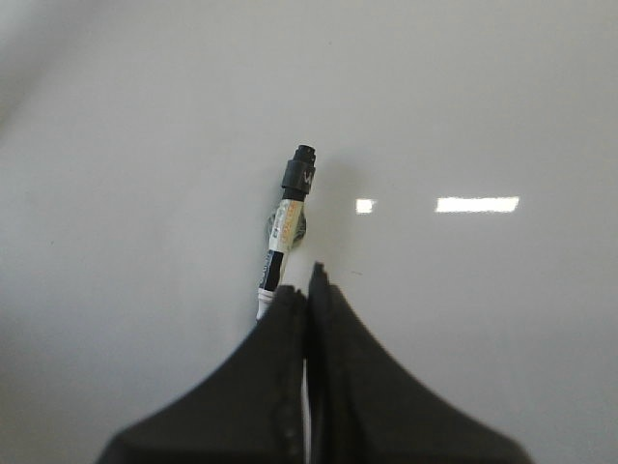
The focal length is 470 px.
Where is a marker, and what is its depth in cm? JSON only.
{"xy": [299, 171], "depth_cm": 34.4}
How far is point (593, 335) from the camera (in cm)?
34.5
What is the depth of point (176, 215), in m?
0.374
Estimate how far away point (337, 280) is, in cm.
36.2
